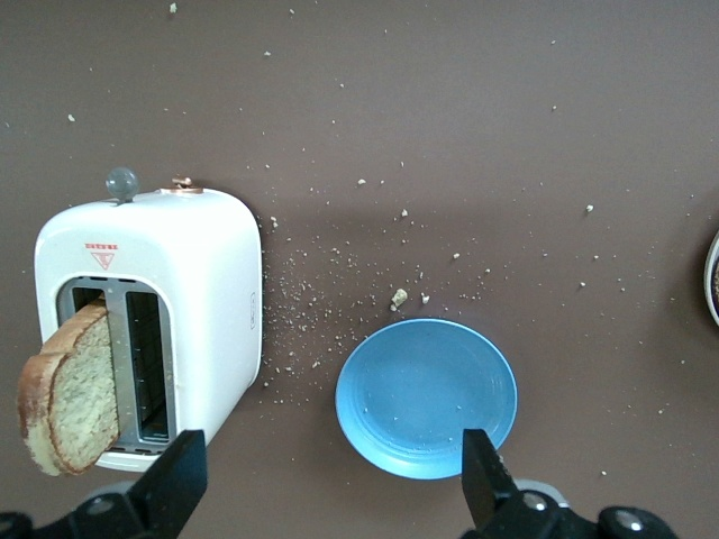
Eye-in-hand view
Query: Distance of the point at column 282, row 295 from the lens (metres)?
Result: 0.481 m
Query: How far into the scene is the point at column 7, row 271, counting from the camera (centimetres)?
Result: 49.5 cm
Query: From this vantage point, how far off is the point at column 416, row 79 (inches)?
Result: 16.4 in
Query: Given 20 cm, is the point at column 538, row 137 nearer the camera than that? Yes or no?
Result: no
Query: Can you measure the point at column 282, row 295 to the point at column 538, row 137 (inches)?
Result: 12.2 in
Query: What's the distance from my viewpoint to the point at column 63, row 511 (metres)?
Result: 0.583 m
